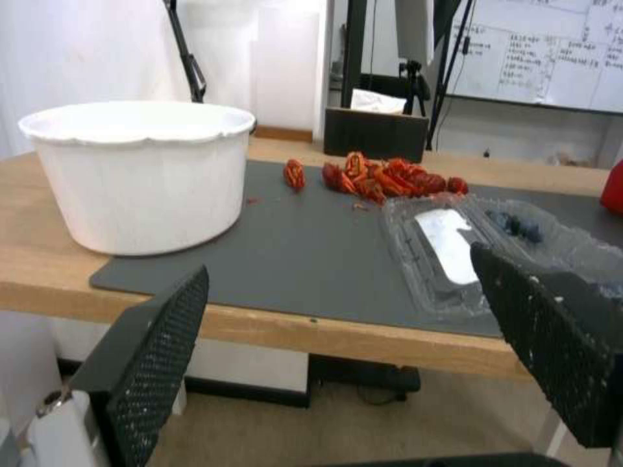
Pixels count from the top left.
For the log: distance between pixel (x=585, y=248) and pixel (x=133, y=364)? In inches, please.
That's roughly 16.6 in.

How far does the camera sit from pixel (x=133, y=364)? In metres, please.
That's 0.072 m.

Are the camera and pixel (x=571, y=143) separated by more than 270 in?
No

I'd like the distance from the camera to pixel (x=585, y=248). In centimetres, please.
Estimated at 33.1 cm.

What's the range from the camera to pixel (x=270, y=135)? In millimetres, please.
About 828 mm from the camera.

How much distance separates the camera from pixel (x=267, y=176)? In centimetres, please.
Depth: 54.5 cm.

